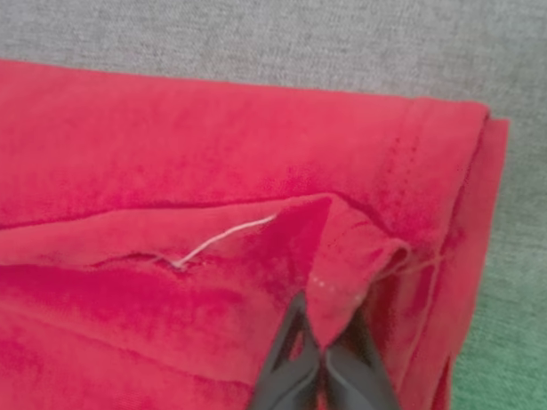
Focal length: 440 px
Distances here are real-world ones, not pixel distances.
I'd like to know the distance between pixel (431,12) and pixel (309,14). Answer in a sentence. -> The estimated distance from pixel (309,14) to pixel (431,12) is 36 mm.
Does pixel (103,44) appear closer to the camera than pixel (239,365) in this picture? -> Nope.
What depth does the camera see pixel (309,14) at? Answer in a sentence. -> Along the camera's viewing axis, pixel (309,14) is 134 mm out.
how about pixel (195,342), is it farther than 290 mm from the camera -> Nope.
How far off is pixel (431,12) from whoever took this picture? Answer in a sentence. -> The distance between the camera and pixel (431,12) comes out to 122 mm.
